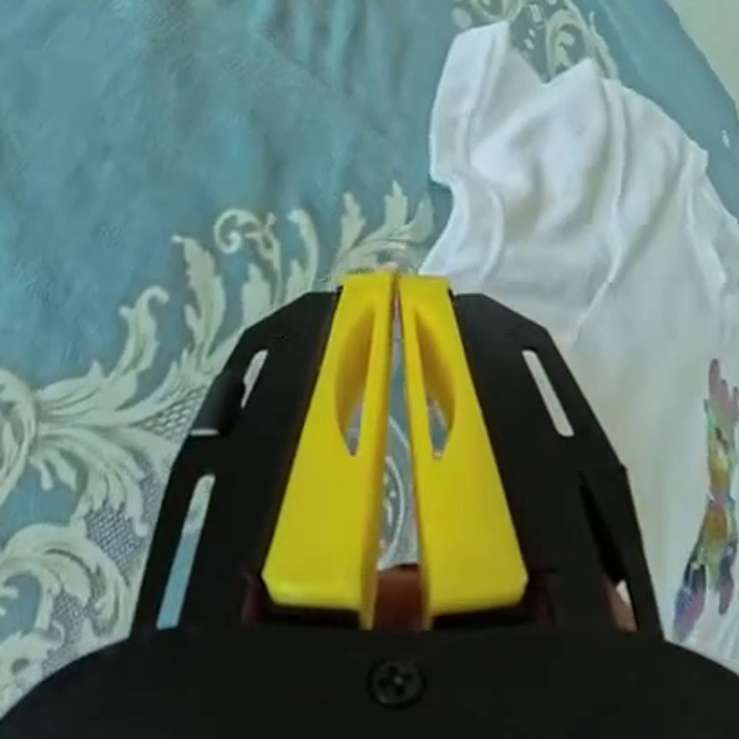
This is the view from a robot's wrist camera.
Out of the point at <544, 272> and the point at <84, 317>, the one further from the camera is the point at <544, 272>.
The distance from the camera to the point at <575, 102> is 36.2 centimeters.
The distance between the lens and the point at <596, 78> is 38.0 centimeters.
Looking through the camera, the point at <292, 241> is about 22.2 centimeters away.
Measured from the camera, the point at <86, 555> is 16.5 centimeters away.
